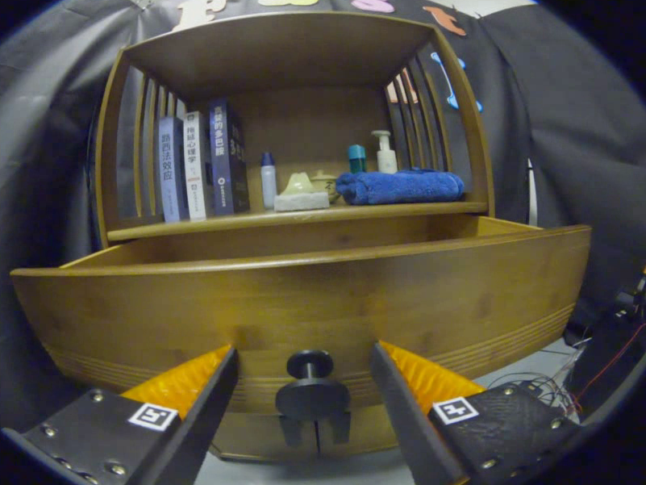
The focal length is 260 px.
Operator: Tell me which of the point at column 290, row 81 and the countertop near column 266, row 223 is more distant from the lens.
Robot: the point at column 290, row 81
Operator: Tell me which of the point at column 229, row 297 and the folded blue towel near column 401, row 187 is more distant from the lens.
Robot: the folded blue towel near column 401, row 187
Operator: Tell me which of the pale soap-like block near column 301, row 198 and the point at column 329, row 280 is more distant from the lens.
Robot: the pale soap-like block near column 301, row 198
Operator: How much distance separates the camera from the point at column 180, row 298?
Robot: 12.6 centimeters
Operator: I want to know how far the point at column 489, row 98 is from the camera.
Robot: 68.5 centimeters
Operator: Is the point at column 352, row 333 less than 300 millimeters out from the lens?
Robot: yes
